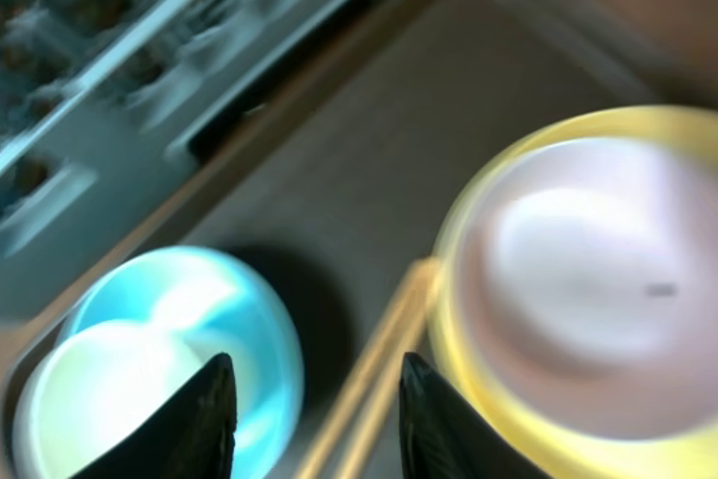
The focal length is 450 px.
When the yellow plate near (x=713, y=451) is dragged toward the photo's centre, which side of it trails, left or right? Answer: Right.
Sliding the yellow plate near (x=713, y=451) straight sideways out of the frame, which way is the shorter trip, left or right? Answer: Right.
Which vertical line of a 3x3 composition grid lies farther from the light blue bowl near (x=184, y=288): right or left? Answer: Right.
